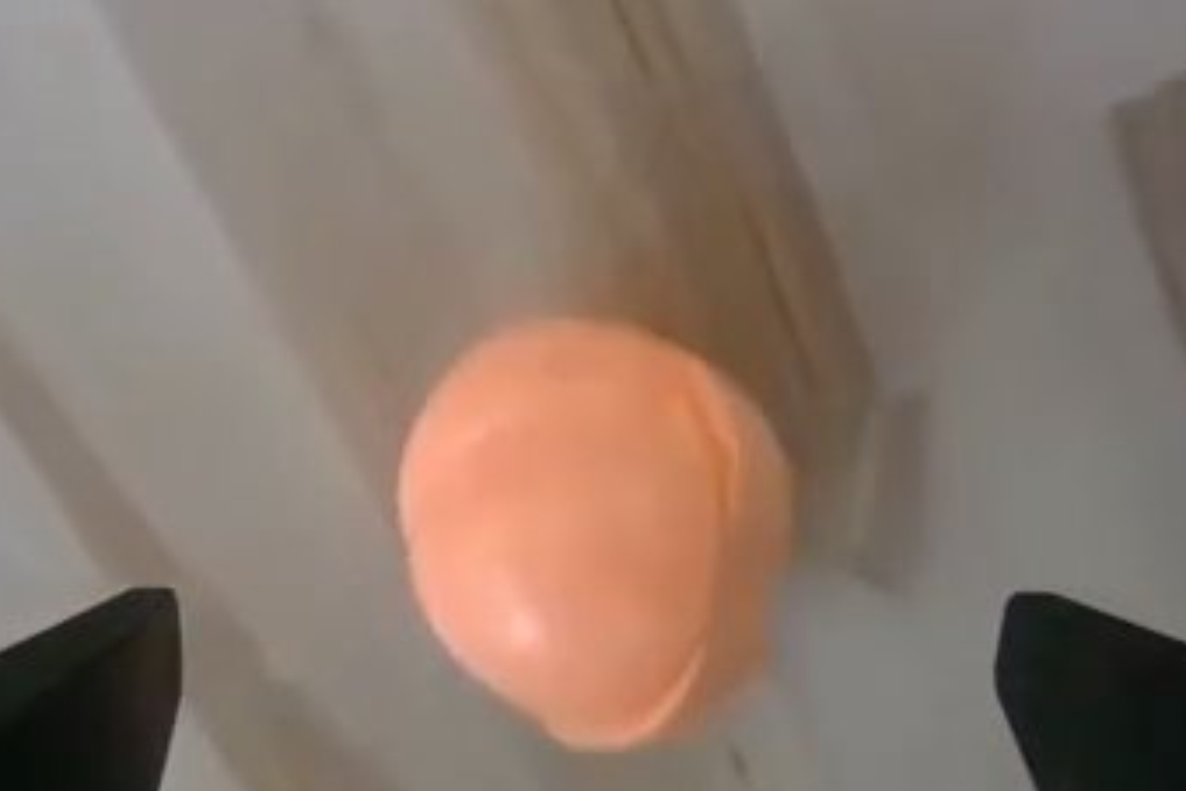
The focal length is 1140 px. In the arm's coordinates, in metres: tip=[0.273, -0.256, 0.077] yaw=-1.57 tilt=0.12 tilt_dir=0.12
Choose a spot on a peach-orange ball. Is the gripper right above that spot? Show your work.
Peach-orange ball: pixel (596, 530)
Spot straight below the gripper: (578, 528)
Error right in the image ≈ 0.002 m
Error up in the image ≈ 0.000 m
Image right, in the arm's axes = (cos(yaw), sin(yaw)) = (cos(-1.57), sin(-1.57)) = (0.001, -1.000)
Image up, in the arm's axes = (-sin(yaw), cos(yaw)) = (1.000, 0.001)
Move = error right × image right + error up × image up = 0.002 × (0.001, -1.000) + 0.000 × (1.000, 0.001) = (0.000, -0.002) m
Goal = tip + move = (0.273, -0.256) + (0.000, -0.002) = (0.273, -0.258) m
Length of the move = √(0.000² + (-0.002)²) = 0.002 m
Lined up (within 0.02 m)? 0.002 < 0.02, so yes
